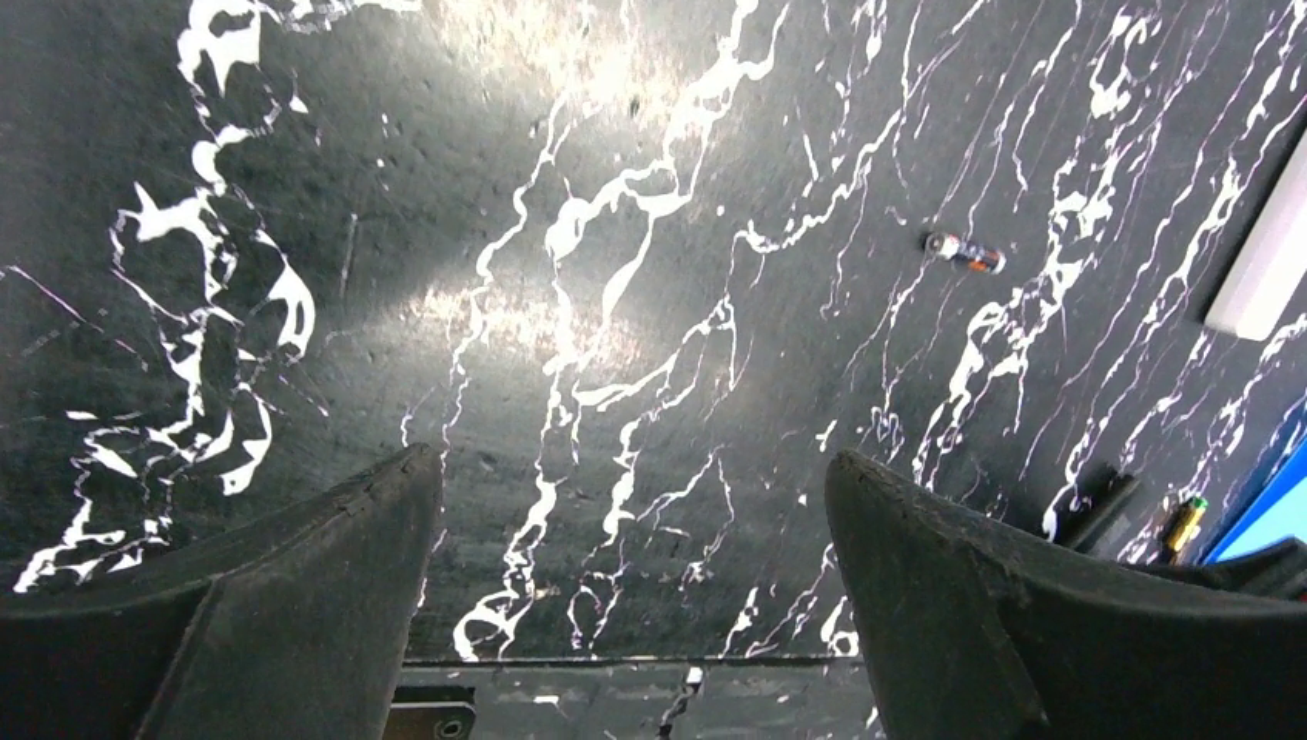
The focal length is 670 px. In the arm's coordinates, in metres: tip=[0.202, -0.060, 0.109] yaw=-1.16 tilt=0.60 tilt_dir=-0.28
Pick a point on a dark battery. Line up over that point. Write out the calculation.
Dark battery: at (964, 252)
Where the gripper would land: (522, 319)
Error right in the image ≈ 0.192 m
Error up in the image ≈ 0.008 m
Image right, in the arm's axes = (cos(yaw), sin(yaw)) = (cos(-1.16), sin(-1.16)) = (0.399, -0.917)
Image up, in the arm's axes = (-sin(yaw), cos(yaw)) = (0.917, 0.399)
Move = error right * image right + error up * image up = 0.192 * (0.399, -0.917) + 0.008 * (0.917, 0.399) = (0.084, -0.173) m
Target = tip + move = (0.202, -0.060) + (0.084, -0.173) = (0.286, -0.233) m
Distance to move = sqrt(0.084^2 + (-0.173)^2) = 0.192 m
Already lined up (within 0.02 m)? 0.192 >= 0.02, so no
